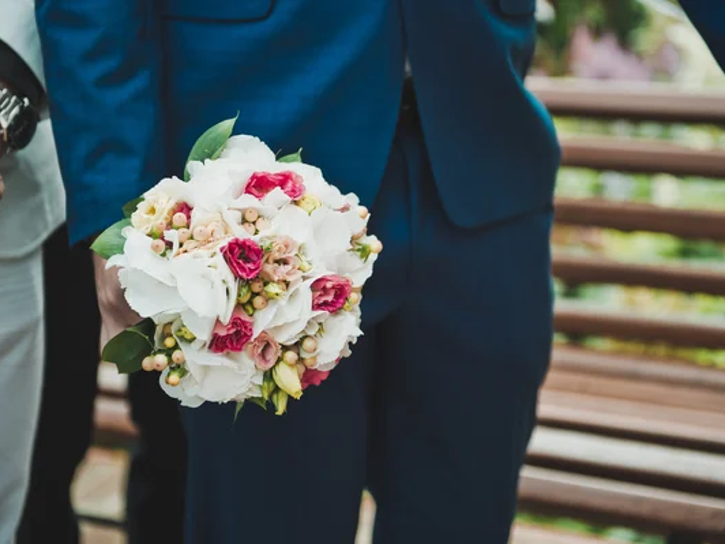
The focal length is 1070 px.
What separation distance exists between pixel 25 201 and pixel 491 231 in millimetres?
707

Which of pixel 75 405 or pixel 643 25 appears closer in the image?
pixel 75 405

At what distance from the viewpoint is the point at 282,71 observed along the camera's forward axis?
1354mm

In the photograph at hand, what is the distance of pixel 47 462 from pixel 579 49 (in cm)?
311

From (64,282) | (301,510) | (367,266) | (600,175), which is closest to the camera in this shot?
(367,266)

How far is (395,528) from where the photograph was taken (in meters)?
1.59

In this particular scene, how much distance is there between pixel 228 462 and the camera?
4.77 ft

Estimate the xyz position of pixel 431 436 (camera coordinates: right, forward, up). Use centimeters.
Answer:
(10, 154, -24)

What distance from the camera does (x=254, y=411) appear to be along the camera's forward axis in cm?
143

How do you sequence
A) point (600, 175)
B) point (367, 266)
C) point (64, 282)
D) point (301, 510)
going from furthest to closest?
point (600, 175)
point (64, 282)
point (301, 510)
point (367, 266)

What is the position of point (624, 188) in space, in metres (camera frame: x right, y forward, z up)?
(1.12, 4.56, 0.35)

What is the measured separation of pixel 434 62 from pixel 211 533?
73cm

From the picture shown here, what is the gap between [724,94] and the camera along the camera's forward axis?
2.65 m

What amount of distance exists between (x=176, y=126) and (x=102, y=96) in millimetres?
110

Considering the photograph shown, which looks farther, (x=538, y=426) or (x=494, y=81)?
(x=538, y=426)

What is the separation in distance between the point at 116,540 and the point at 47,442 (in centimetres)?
100

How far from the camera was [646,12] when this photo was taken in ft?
17.2

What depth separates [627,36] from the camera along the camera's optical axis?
16.9 feet

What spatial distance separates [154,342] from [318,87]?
384 millimetres

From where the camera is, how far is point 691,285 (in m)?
2.63

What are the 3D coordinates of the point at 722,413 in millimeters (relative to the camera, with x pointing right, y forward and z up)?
(792, 2344, -311)

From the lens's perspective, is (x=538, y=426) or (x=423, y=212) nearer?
(x=423, y=212)

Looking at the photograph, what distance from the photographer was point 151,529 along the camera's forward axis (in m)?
2.27
